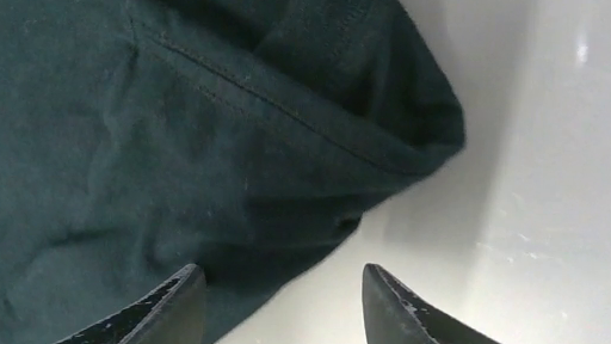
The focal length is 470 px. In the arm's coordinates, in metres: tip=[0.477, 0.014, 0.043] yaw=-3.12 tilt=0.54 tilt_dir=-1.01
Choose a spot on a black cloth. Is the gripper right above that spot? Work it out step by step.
Black cloth: pixel (153, 96)
Going straight down, the gripper lands at: (286, 265)
Gap right in the picture ~ -0.043 m
Gap up in the picture ~ 0.052 m
Picture right, in the arm's axes = (cos(yaw), sin(yaw)) = (cos(-3.12), sin(-3.12)) = (-1.000, -0.022)
Picture up, in the arm's axes = (-sin(yaw), cos(yaw)) = (0.022, -1.000)
Move = gap right * picture right + gap up * picture up = -0.043 * (-1.000, -0.022) + 0.052 * (0.022, -1.000) = (0.044, -0.051) m
New position = tip + move = (0.477, 0.014) + (0.044, -0.051) = (0.521, -0.037) m
Distance to move = sqrt(0.044**2 + (-0.051)**2) = 0.067 m
Lined up (within 0.02 m)? 0.067 >= 0.02, so no
